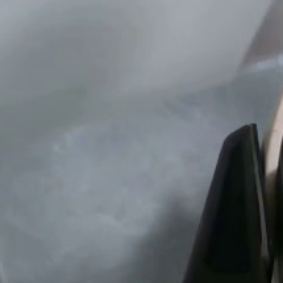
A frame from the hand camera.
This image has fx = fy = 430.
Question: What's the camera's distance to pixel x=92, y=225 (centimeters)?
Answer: 74.1 cm

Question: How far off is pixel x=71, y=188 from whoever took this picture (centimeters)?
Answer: 73.9 cm

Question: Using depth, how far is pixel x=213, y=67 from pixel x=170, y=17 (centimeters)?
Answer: 21.9 cm

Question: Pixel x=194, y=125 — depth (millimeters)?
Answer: 741 mm

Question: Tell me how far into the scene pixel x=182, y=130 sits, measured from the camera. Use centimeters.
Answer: 74.1 cm

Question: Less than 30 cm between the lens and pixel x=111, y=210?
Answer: no

